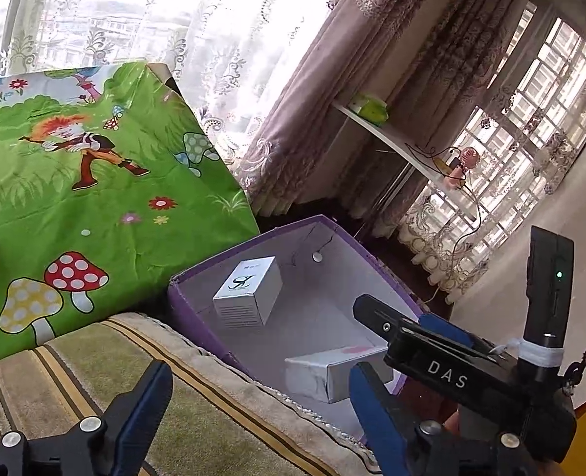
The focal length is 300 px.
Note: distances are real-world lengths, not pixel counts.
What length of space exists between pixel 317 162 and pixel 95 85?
107.9cm

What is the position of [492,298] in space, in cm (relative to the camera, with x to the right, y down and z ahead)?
(106.1, 26.6, 131.5)

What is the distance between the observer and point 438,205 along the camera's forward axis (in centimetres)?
167.5

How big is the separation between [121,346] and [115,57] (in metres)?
0.747

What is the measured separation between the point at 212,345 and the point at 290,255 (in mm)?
297

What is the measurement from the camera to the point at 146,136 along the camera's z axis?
0.421m

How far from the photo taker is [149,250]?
28.5cm

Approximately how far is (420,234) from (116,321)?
6.019 ft

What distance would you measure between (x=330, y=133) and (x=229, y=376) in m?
1.267

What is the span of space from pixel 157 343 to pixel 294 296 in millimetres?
327

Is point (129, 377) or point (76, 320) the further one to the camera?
point (76, 320)

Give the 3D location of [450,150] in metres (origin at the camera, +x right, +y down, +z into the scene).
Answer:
(0.840, -0.491, 1.410)

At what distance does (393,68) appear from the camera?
1257 mm

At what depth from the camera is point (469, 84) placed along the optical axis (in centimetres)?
122.9

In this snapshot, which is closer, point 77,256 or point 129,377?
point 129,377

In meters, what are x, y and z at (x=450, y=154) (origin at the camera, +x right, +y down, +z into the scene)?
(0.825, -0.459, 1.390)

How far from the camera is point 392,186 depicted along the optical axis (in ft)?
4.416

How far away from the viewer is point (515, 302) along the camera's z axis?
1.106 m

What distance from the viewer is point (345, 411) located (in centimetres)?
32.8

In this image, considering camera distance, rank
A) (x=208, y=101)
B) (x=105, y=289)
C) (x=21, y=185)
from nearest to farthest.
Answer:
(x=105, y=289)
(x=21, y=185)
(x=208, y=101)

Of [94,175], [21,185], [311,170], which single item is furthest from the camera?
[311,170]

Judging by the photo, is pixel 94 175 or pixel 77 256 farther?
pixel 94 175

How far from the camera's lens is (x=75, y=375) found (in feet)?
0.399
